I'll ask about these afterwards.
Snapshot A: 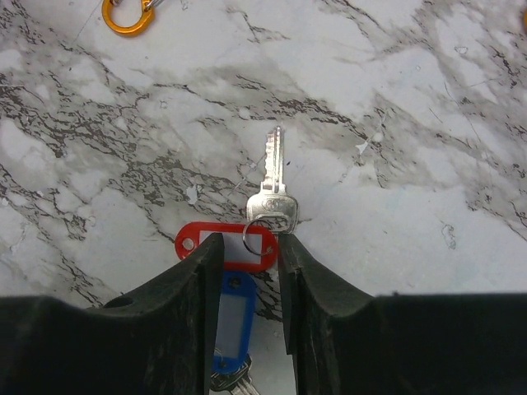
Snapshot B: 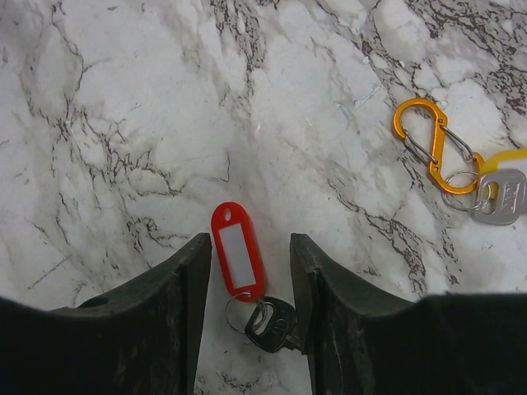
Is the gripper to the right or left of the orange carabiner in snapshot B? left
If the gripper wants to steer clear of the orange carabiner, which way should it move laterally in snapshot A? right
